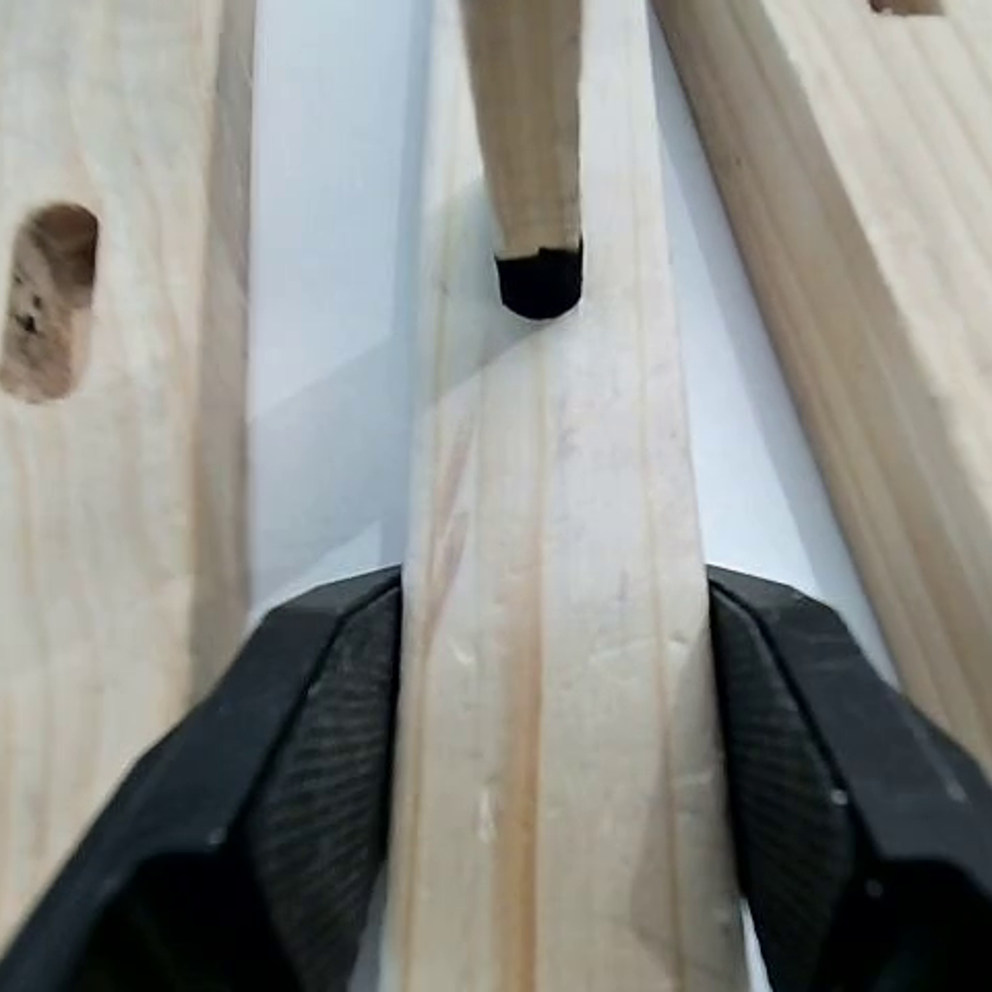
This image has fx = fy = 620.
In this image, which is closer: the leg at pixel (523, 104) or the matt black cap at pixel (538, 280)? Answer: the leg
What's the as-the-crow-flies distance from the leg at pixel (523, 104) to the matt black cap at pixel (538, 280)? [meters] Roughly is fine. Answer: 0.03 meters
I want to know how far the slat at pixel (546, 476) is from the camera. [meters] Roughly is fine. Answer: 0.09 meters
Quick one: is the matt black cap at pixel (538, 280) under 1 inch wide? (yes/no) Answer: yes
